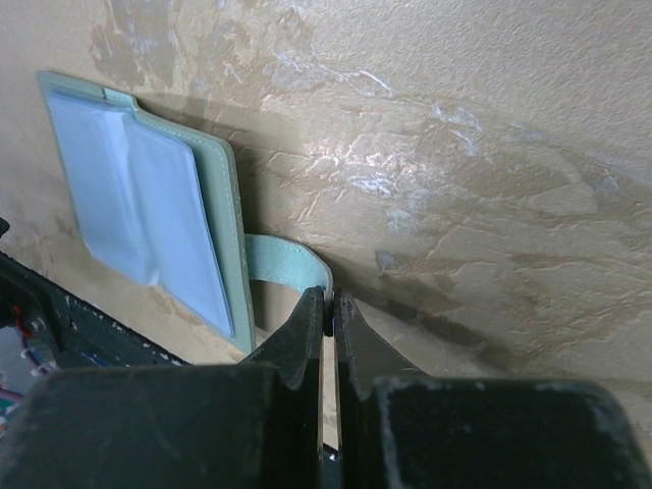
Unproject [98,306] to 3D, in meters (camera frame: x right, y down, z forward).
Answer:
(-0.187, 0.044, 0.314)

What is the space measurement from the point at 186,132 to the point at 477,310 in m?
0.121

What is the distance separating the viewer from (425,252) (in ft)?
0.427

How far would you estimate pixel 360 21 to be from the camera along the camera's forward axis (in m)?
0.111

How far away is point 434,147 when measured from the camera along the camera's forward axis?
11.4cm

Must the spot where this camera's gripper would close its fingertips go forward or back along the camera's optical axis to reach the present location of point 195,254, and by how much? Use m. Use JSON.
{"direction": "forward", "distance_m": 0.024}

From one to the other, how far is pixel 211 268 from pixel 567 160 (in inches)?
5.30

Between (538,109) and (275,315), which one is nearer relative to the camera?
(538,109)

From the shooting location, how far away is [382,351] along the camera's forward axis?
0.089m

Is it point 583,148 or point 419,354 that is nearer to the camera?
point 583,148

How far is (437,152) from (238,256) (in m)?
0.087

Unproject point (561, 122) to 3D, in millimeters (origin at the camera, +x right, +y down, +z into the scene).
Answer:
(54, -31, 95)

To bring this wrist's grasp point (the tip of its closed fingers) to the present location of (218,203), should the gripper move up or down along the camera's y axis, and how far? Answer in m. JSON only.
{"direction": "up", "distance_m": 0.036}

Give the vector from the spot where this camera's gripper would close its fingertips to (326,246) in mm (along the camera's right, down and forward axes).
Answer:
(-1, -20, 3)

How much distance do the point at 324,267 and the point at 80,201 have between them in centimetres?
16.0

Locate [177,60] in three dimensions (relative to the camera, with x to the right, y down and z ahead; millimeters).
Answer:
(-61, -74, 155)

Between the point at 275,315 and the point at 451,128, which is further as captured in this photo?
the point at 275,315

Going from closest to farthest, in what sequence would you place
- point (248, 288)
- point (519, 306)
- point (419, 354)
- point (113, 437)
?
point (113, 437) → point (519, 306) → point (419, 354) → point (248, 288)

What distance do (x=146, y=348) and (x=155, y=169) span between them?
0.561 feet

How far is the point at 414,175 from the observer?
0.121 m

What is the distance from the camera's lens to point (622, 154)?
0.091 m

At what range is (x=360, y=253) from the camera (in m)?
0.145

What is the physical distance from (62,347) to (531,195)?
44.6cm

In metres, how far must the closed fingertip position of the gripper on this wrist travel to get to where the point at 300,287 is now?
0.020

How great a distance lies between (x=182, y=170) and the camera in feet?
0.499

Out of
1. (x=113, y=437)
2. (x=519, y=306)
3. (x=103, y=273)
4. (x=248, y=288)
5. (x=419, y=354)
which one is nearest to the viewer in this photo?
(x=113, y=437)

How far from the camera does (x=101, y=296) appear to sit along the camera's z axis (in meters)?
0.302
